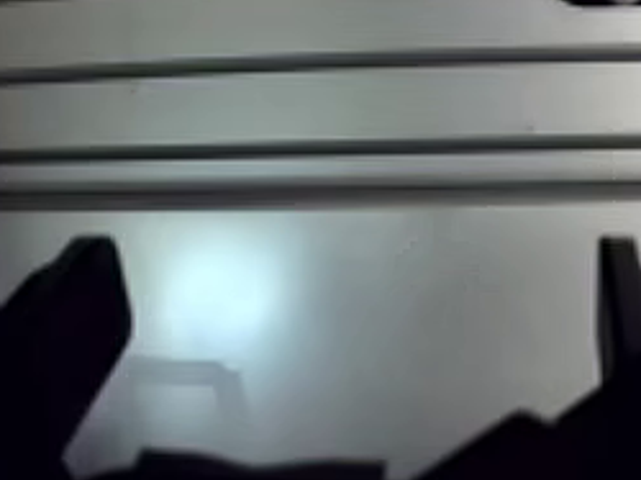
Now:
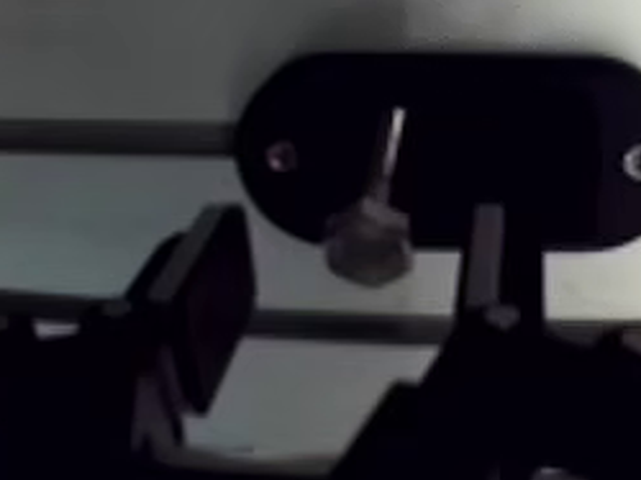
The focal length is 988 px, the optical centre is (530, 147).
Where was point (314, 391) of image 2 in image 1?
[568, 91]
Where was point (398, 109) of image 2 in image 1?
out of view
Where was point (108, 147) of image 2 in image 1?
out of view
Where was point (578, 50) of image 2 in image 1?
out of view
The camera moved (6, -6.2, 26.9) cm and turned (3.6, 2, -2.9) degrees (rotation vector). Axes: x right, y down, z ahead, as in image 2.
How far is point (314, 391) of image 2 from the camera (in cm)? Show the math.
Same point in image 1: (568, 91)
Lens distortion: too large to triangulate
Depth by eye: about 25.4 cm
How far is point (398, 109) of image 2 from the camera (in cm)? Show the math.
Same point in image 1: out of view, so can't triangulate
Depth by eye: about 21.7 cm
